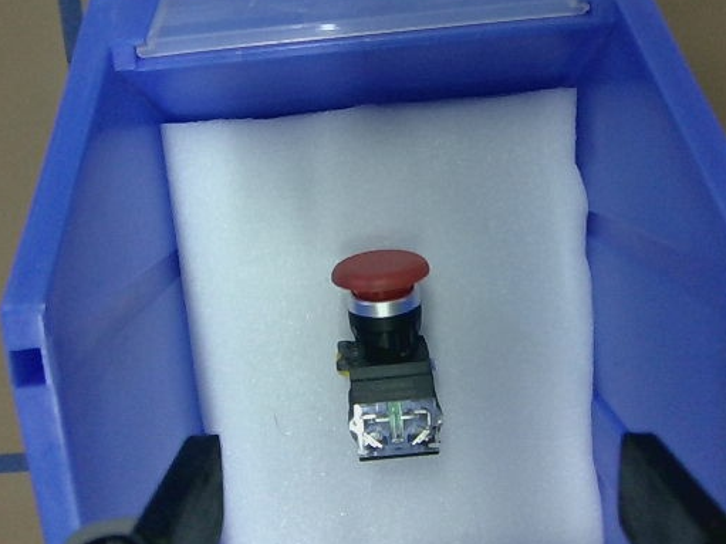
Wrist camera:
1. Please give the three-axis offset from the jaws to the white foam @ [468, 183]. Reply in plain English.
To get to the white foam @ [468, 183]: 2.5 centimetres to the right, 5.6 centimetres up and 12.2 centimetres forward.
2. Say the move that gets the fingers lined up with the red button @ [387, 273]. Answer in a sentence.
Translate 0.9 centimetres to the left and 2.4 centimetres up.
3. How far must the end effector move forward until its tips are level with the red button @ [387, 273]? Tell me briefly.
Approx. 9.1 centimetres.
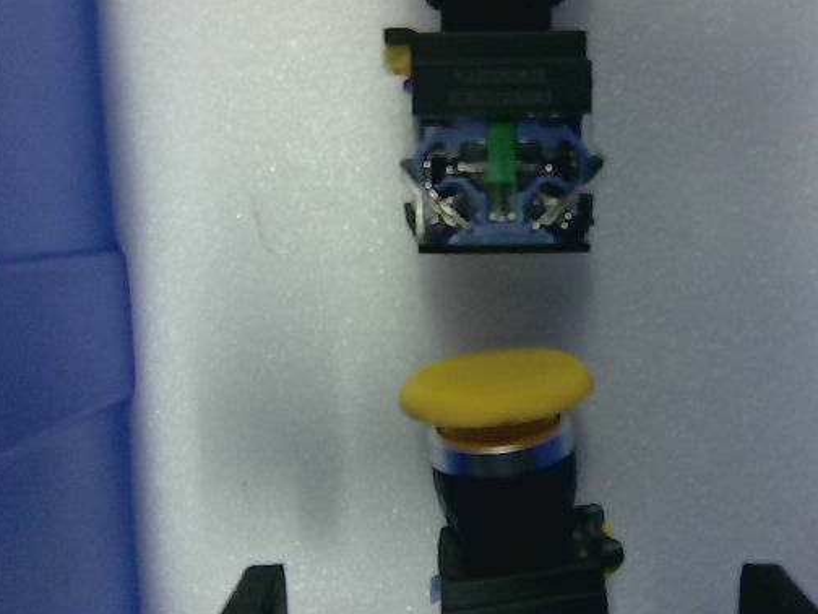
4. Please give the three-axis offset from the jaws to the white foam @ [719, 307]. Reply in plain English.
To get to the white foam @ [719, 307]: 4.6 centimetres to the right, 5.6 centimetres up and 1.7 centimetres forward.
